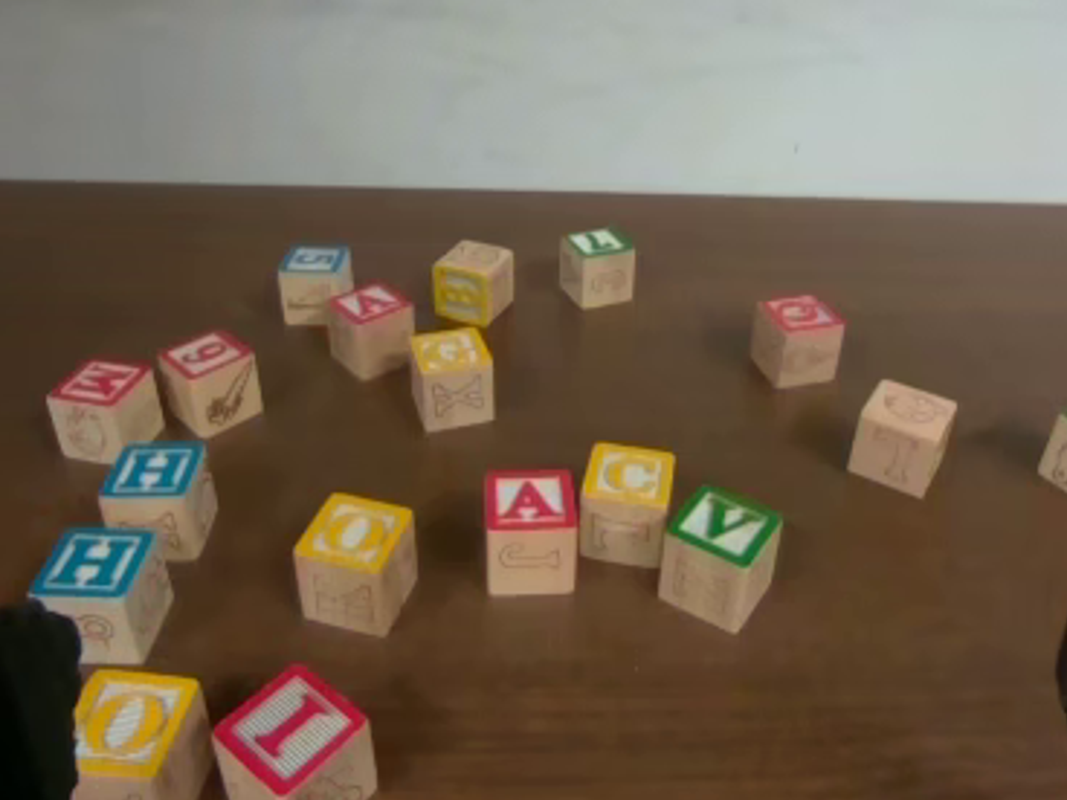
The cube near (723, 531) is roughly 4 centimetres across.
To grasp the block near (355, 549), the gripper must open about 4 centimetres.
